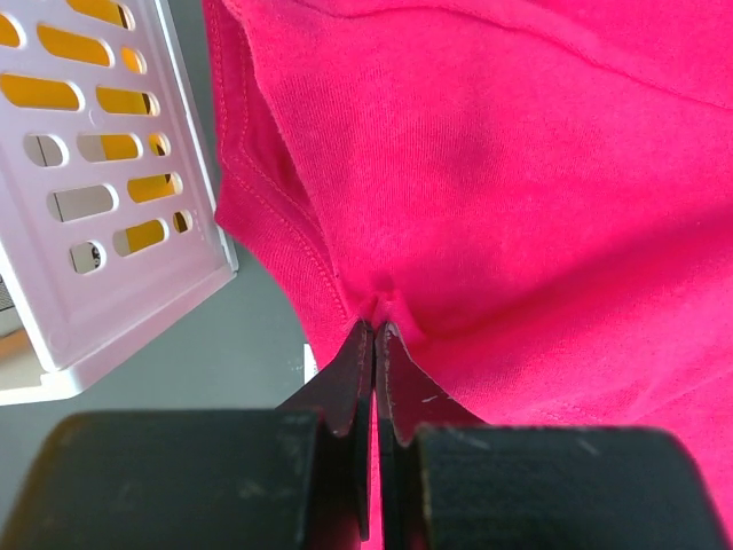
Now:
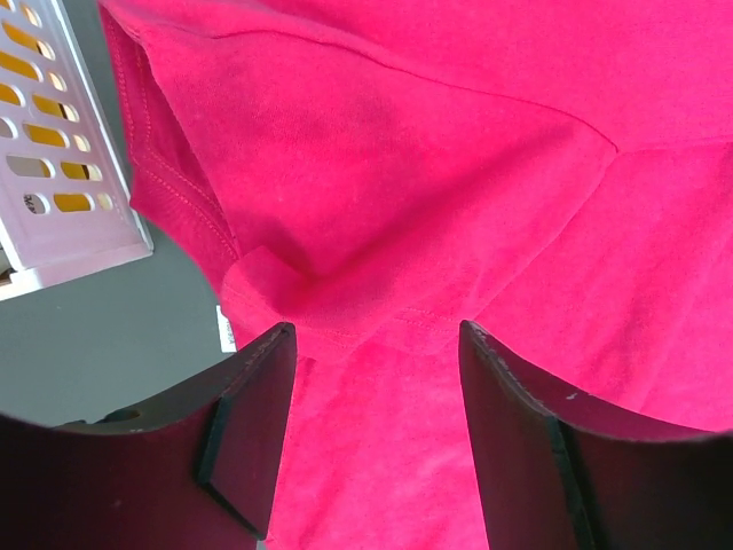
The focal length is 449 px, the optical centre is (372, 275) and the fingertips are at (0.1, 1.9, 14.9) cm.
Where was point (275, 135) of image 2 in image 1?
[413, 158]
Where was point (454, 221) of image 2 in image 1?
[647, 299]
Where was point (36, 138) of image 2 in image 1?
[96, 154]
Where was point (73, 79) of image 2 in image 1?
[157, 55]
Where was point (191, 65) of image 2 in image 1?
[312, 63]
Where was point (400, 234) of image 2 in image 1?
[559, 304]
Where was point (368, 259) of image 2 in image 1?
[509, 330]
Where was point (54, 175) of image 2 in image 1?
[117, 205]
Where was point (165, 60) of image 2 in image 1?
[275, 55]
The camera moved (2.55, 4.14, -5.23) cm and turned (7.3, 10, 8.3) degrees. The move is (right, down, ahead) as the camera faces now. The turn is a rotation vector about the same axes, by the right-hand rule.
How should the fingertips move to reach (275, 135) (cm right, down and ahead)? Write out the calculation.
In image 1: (413, 158)
Lens distortion: small
Corrected for the turn = (413, 158) rotated by (-7.3, -10, -8.3) degrees = (322, 218)
Parallax in y = 218 − 135 = 83 px
Pixels from centre = 218 − 275 = -57 px
Depth = (focal length × move down − pixels from centre × move ahead) / parallax = (449 × 4.14 − (-57) × (-5.23)) / 83 = (1858.86 − 298.11) / 83 = 1560.75 / 83 = 18.8 cm
Right of the camera = (x − centre x) × depth / focal length = (275 − 372) × 18.8 / 449 = -4.1 cm
Down from the camera = (y − centre y) × depth / focal length = (135 − 275) × 18.8 / 449 = -5.9 cm
Offset = (right, down, depth) − fingertips = (-4.1, -5.9, 18.8) − (0.1, 1.9, 14.9) = (-4.2, -7.8, 3.9) cm
Would the fingertips close on that exact spot? no
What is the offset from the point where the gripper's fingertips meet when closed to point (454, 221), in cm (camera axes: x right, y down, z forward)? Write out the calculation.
In image 1: (647, 299)
Lens distortion: small
Corrected for the turn = (647, 299) rotated by (-7.3, -10, -8.3) degrees = (555, 321)
Parallax in x = 555 − 454 = 101 px
Pixels from centre = 555 − 372 = 183 px
Depth = (focal length × move right − pixels from centre × move ahead) / parallax = (449 × 2.55 − 183 × (-5.23)) / 101 = (1144.95 − (-957.09)) / 101 = 2102.04 / 101 = 20.8 cm
Right of the camera = (x − centre x) × depth / focal length = (454 − 372) × 20.8 / 449 = 3.8 cm
Down from the camera = (y − centre y) × depth / focal length = (221 − 275) × 20.8 / 449 = -2.5 cm
Offset = (right, down, depth) − fingertips = (3.8, -2.5, 20.8) − (0.1, 1.9, 14.9) = (3.7, -4.4, 5.9) cm
Would the fingertips close on that exact spot? no
